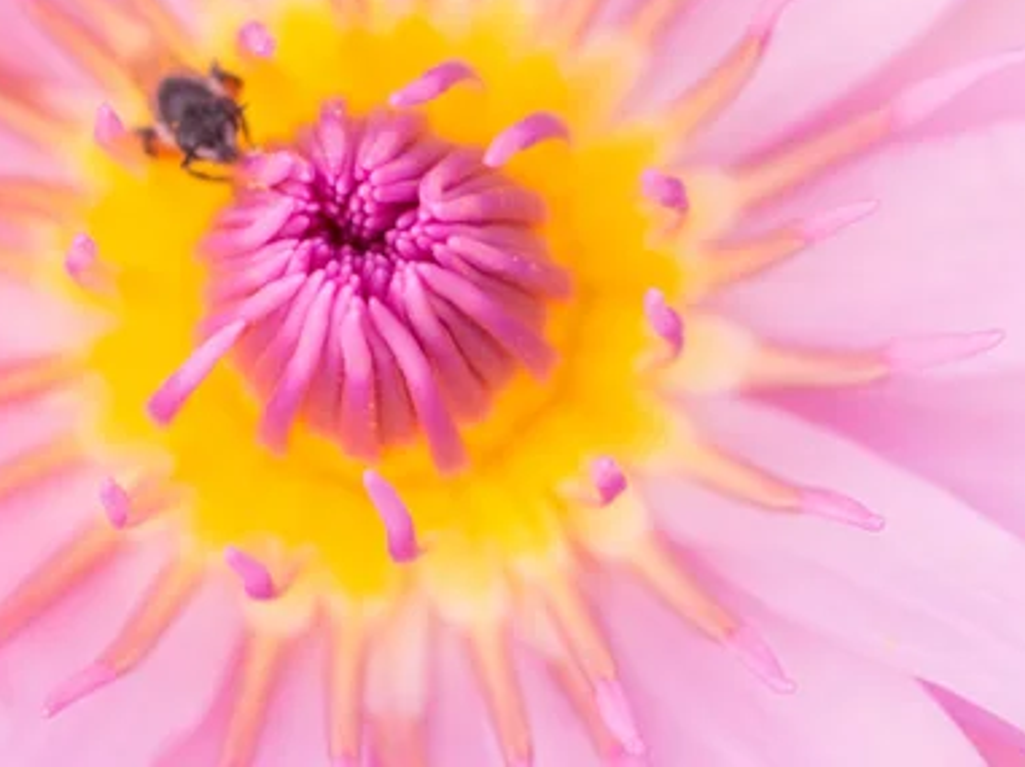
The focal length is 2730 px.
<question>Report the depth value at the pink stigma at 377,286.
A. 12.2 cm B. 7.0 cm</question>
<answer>A. 12.2 cm</answer>
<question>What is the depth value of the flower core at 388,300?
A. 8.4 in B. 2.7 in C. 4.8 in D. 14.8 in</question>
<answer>C. 4.8 in</answer>
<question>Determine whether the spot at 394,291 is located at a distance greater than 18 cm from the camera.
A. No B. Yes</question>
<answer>A. No</answer>
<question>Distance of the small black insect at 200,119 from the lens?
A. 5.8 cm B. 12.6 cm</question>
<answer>B. 12.6 cm</answer>
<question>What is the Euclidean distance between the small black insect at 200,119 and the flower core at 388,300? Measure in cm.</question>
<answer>1.3 cm</answer>
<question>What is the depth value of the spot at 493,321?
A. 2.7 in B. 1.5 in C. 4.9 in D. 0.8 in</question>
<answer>C. 4.9 in</answer>
